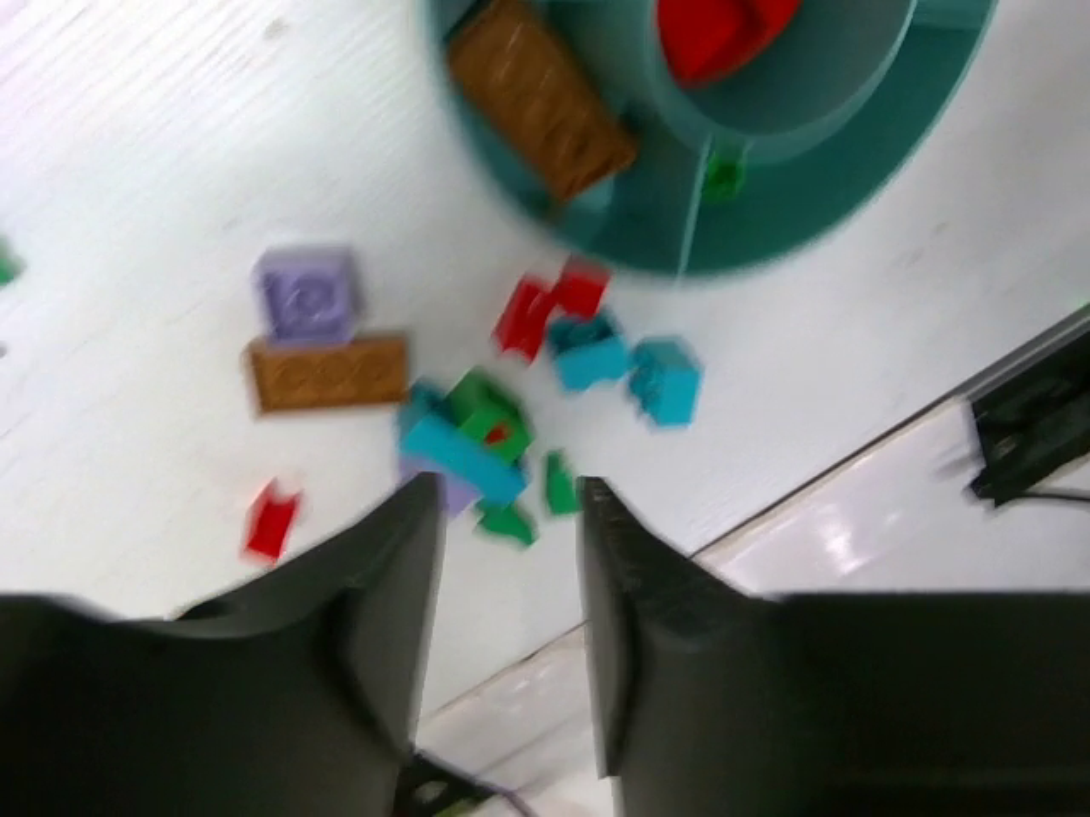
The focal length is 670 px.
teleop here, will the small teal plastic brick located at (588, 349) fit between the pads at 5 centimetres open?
yes
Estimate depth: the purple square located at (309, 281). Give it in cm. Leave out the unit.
25.2
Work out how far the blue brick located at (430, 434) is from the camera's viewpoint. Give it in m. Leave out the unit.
0.285
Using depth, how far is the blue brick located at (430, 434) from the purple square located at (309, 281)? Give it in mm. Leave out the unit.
79
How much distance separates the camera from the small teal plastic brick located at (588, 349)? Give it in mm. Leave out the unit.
279
